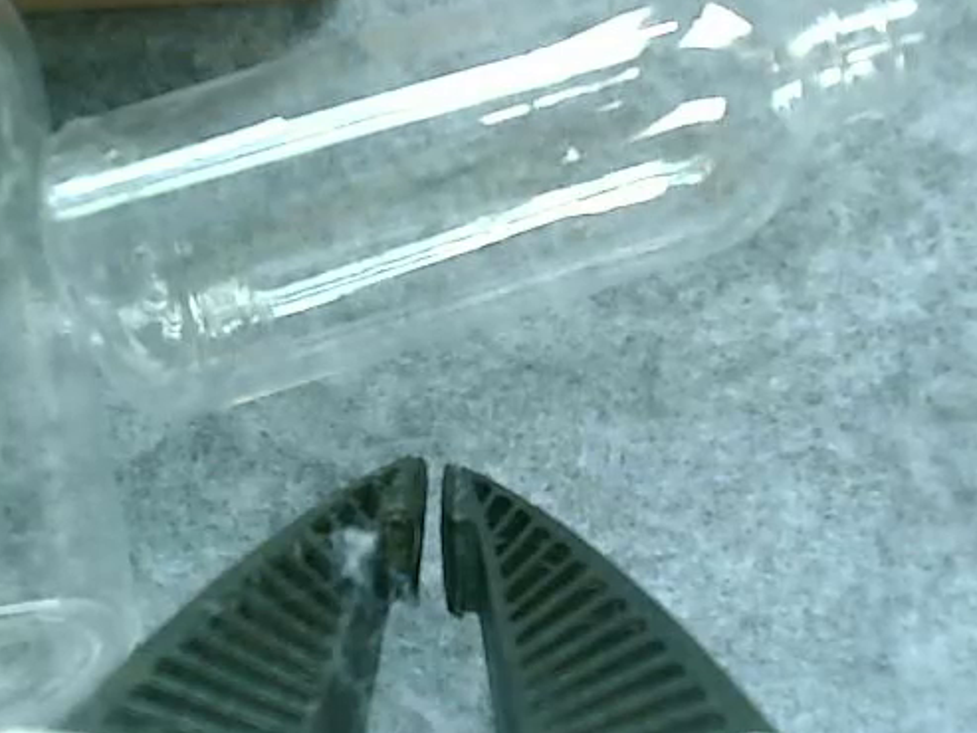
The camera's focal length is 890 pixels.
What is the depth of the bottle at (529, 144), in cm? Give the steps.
Real span ≈ 14.2 cm
Edges: (70, 289), (921, 21)
Apparent span = √((921 − 70)² + (289 − 21)²) = 892 px
Distance = focal length × real span / apparent span = 890 × 14.2 / 892 = 14.2 cm
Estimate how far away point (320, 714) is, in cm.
8.4
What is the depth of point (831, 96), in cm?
14.1
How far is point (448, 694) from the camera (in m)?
0.132
